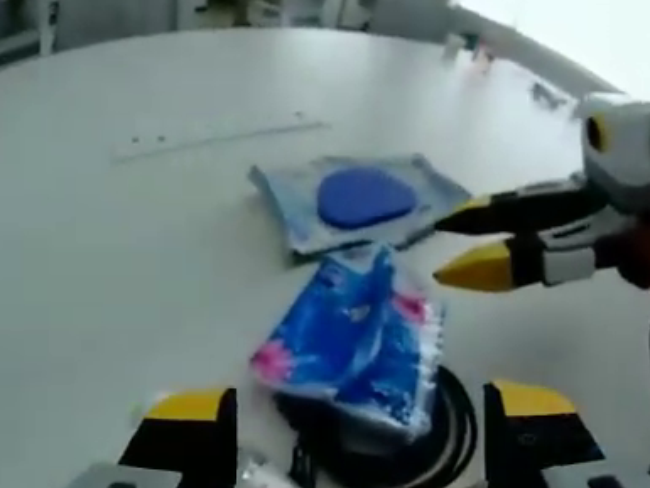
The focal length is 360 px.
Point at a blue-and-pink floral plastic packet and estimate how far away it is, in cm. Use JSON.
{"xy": [357, 345], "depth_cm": 21.2}
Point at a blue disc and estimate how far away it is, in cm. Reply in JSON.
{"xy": [357, 196], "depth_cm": 35.4}
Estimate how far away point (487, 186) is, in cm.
47.4
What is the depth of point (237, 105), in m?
0.476
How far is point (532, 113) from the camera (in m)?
0.885
